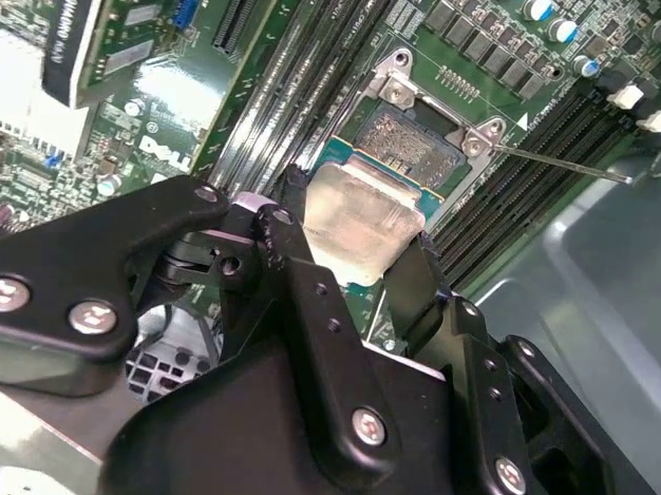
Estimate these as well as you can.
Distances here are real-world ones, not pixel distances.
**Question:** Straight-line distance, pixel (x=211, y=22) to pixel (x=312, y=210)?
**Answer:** 9.8 cm.

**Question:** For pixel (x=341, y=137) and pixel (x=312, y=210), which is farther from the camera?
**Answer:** Pixel (x=341, y=137).

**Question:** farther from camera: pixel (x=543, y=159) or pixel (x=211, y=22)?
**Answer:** Pixel (x=543, y=159).

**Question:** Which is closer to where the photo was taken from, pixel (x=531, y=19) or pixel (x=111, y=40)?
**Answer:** Pixel (x=111, y=40).

